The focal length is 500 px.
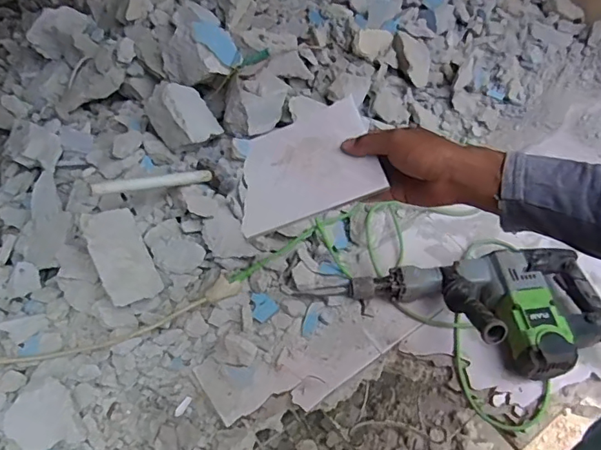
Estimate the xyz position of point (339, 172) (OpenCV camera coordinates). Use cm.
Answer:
(4.4, -5.9, 56.1)

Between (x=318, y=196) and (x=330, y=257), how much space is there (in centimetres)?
53.0

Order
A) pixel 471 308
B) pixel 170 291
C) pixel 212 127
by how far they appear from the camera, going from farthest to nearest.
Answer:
pixel 212 127
pixel 170 291
pixel 471 308

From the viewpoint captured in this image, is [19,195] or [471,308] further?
[19,195]

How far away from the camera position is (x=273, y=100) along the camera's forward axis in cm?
119.8

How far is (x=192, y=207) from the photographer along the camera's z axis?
3.521 feet

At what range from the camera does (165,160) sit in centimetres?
124.4

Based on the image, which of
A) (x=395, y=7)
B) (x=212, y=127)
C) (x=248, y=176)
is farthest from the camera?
(x=395, y=7)

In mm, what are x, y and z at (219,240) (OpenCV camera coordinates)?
(-168, 32, 1054)

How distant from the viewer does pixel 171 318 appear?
970 millimetres

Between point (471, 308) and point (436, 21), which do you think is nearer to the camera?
point (471, 308)

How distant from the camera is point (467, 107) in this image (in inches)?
53.85

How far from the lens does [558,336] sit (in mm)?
870

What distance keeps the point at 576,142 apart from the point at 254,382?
1053mm

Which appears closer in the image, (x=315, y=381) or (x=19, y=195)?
(x=315, y=381)

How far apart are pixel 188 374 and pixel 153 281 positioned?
19.4 centimetres

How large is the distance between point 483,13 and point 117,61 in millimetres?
1086

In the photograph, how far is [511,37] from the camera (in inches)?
59.85

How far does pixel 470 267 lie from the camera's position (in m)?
0.994

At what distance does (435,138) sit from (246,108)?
2.356ft

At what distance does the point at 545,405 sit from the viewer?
3.032 feet

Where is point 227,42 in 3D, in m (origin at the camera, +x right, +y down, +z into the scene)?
(-0.181, -0.456, 1.268)

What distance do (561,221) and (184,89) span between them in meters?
1.017
